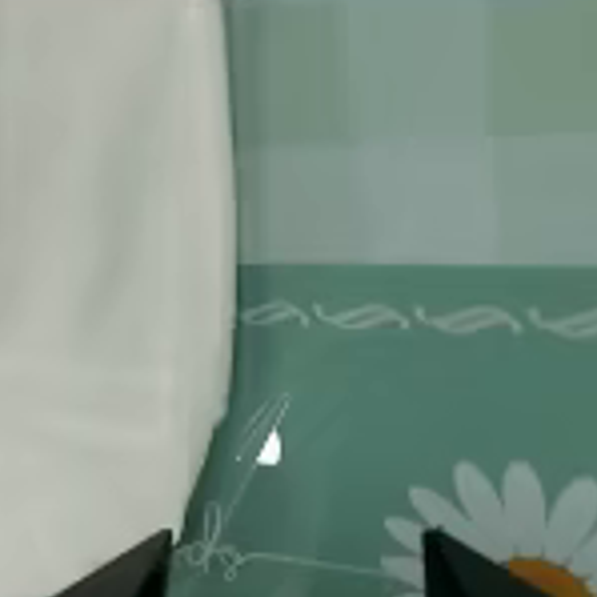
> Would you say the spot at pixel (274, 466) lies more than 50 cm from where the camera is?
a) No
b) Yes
a
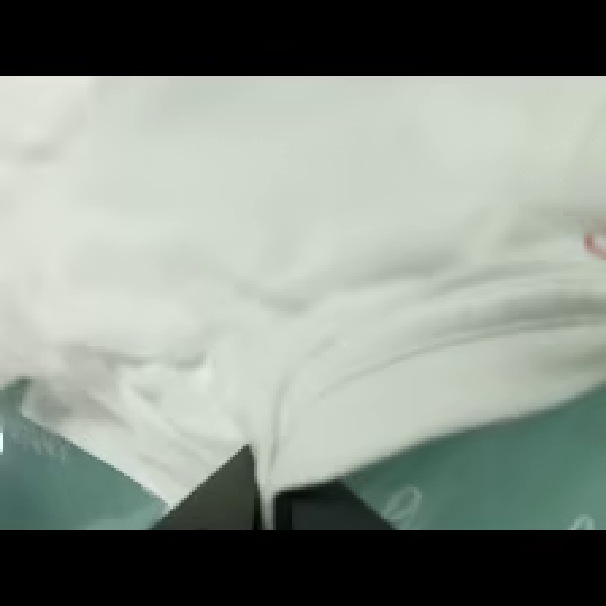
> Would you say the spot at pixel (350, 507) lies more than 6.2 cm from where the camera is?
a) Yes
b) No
a
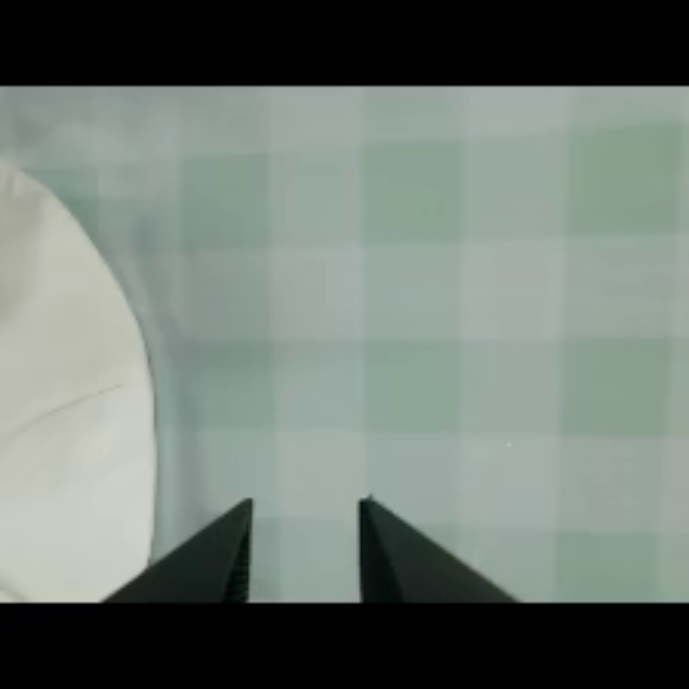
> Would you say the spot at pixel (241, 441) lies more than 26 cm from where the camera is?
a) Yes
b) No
a
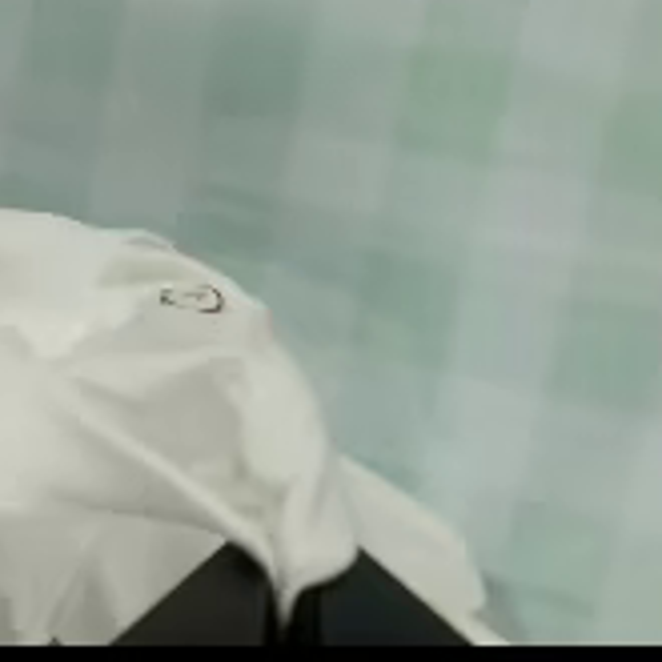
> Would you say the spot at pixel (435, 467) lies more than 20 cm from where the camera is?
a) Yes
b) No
a
